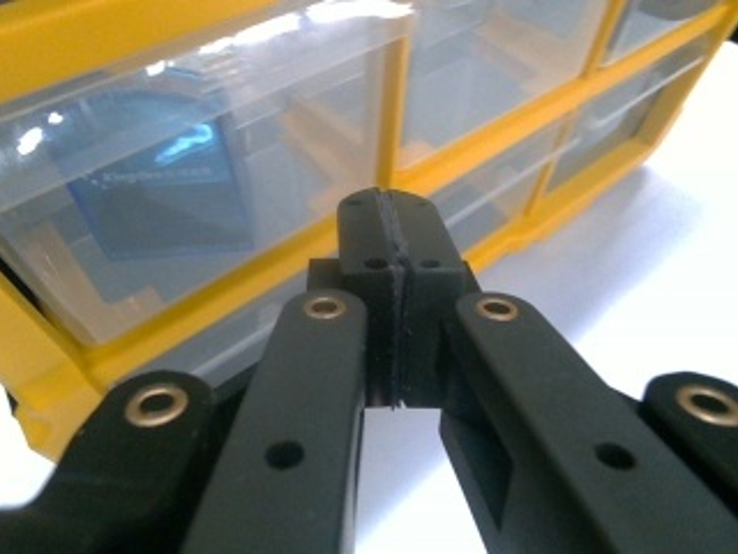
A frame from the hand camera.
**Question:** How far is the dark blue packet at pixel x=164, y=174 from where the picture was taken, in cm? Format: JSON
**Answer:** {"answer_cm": 12.1}

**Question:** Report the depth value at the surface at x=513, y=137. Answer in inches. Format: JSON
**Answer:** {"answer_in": 8.7}

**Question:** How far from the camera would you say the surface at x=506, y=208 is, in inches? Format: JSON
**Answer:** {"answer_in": 11.4}

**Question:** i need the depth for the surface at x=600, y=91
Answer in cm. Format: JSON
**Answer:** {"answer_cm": 24.4}

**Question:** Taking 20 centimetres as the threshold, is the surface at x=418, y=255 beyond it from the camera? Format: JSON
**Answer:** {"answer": false}

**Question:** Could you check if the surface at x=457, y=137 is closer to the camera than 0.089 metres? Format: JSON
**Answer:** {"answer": false}

